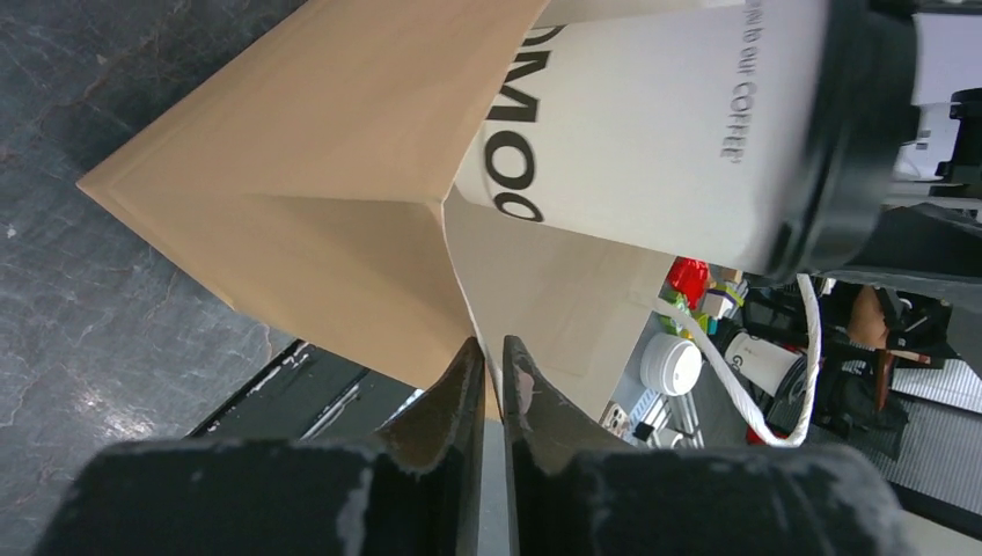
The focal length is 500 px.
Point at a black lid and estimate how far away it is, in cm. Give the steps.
Position in the image: (860, 127)
Edges: (808, 133), (897, 154)
Span in pixels = √((897 − 808)² + (154 − 133)²) = 91 px
Actual span ≈ 1.9 cm
Depth = focal length × actual span ÷ span in pixels = 500 × 1.9 ÷ 91 = 10.4 cm
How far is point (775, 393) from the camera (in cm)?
82.6
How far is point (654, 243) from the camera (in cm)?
15.9
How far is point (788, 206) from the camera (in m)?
0.122
